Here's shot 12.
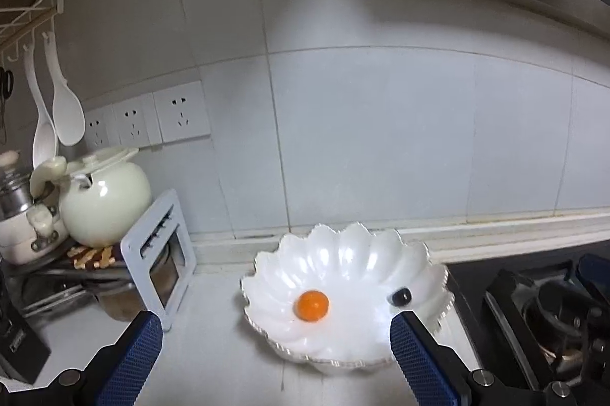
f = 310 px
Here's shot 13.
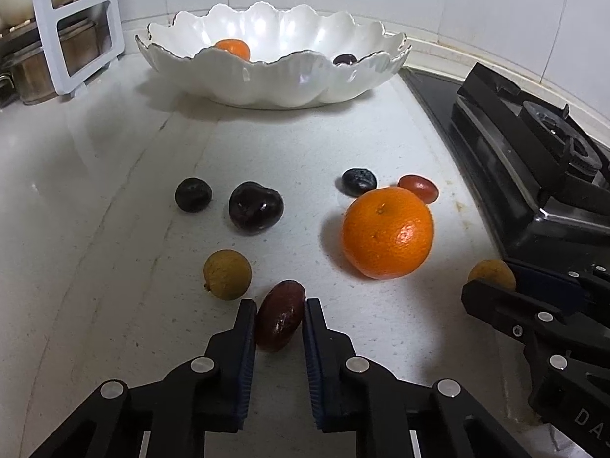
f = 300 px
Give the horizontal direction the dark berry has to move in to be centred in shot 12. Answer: left
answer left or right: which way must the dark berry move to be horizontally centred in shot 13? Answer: right
